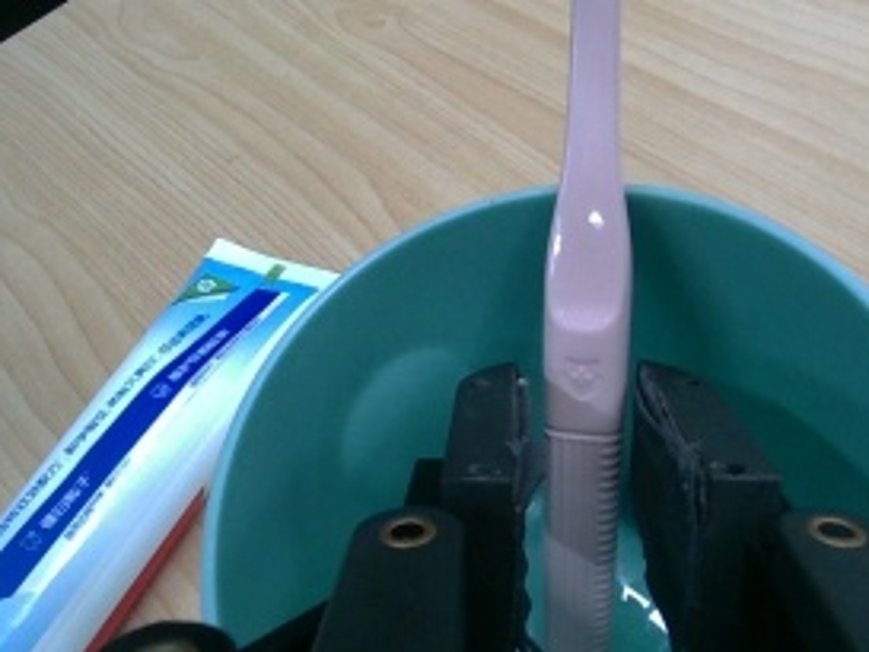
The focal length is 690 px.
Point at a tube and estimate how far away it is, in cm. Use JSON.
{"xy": [116, 478], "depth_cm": 17.6}
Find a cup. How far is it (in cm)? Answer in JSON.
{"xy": [829, 348], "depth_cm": 9.7}
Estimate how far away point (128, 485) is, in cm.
17.6
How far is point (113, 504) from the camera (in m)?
0.173
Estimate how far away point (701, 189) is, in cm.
22.5
